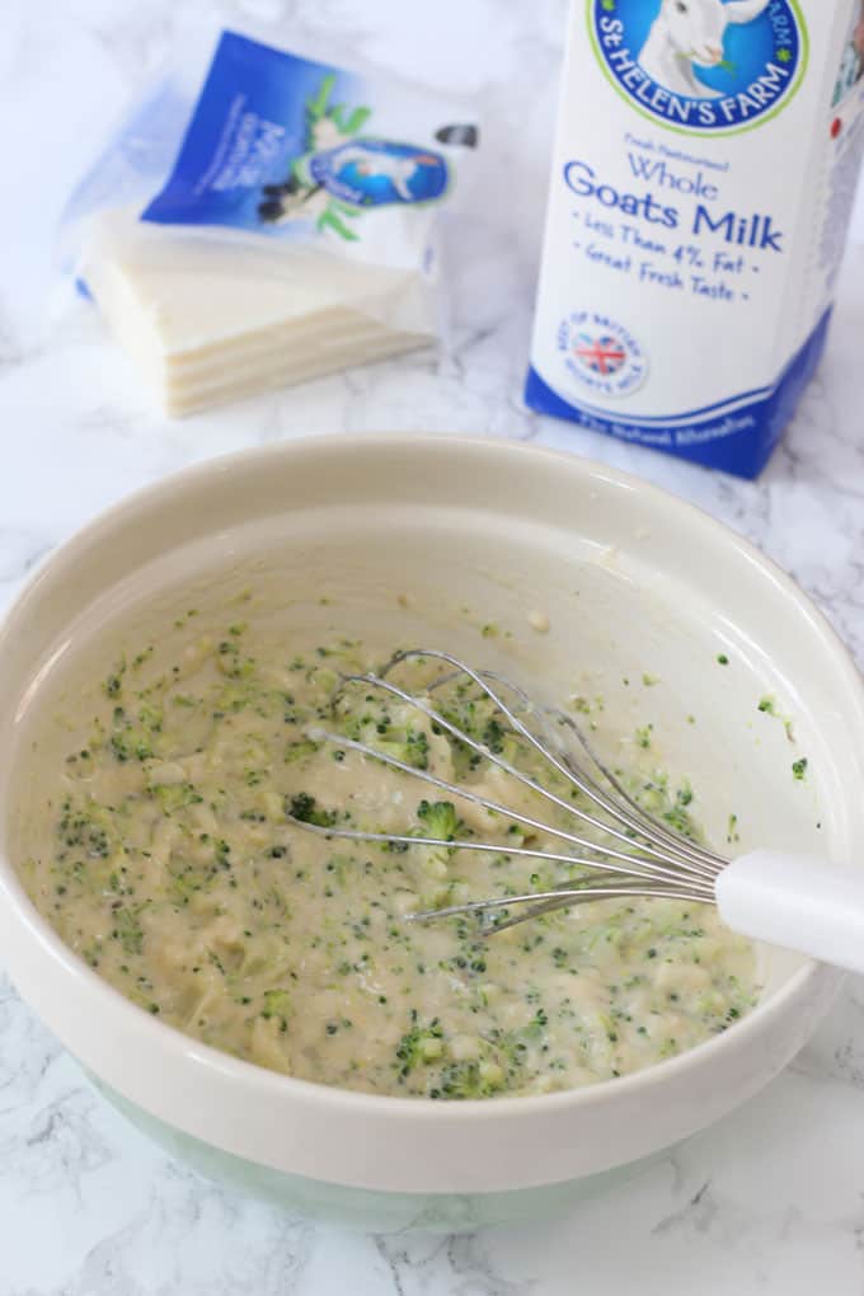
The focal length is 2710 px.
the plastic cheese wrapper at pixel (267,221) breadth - 11.2 centimeters
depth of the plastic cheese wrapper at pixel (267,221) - 89.9 centimeters
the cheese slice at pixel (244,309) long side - 11.2 centimeters
